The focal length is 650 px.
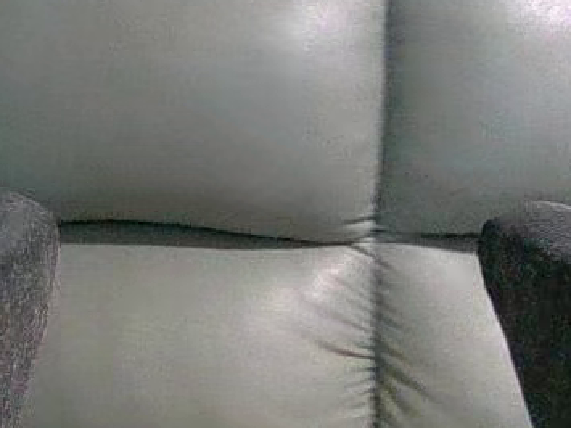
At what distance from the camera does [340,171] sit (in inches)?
26.03

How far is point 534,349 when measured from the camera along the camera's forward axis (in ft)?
0.297

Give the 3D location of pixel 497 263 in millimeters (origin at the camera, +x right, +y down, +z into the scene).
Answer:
(31, 7, 101)

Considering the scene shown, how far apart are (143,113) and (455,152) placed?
30.6 cm

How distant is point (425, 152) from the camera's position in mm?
664

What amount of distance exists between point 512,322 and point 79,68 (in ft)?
1.912

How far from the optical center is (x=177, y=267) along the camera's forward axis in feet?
2.177

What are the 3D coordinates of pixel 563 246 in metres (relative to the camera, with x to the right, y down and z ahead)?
(0.034, 0.004, 0.085)

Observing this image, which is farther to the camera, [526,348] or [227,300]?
[227,300]

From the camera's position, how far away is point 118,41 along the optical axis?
0.610 m

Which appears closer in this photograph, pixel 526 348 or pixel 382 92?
pixel 526 348

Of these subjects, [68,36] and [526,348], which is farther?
[68,36]

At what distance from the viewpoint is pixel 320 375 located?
657 millimetres

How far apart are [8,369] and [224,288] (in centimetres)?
58.4

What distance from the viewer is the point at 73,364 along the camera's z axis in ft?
2.037

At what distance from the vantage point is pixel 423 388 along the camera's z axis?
0.659 meters

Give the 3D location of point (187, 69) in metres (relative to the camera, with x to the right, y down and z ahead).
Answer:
(-0.094, -0.138, 0.615)

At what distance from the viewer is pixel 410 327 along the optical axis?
675mm

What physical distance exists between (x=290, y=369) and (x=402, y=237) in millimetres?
180

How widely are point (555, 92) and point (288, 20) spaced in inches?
10.26
